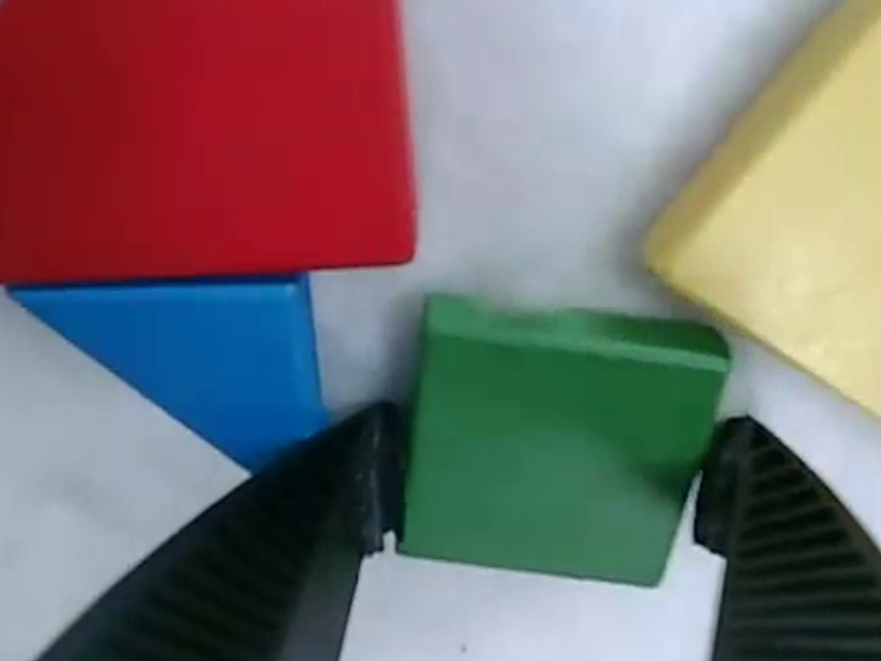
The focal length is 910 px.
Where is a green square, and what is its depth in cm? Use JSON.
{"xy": [554, 419], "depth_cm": 11.9}
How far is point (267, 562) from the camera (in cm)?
9.8
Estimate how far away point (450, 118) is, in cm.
11.0
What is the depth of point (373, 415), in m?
0.123
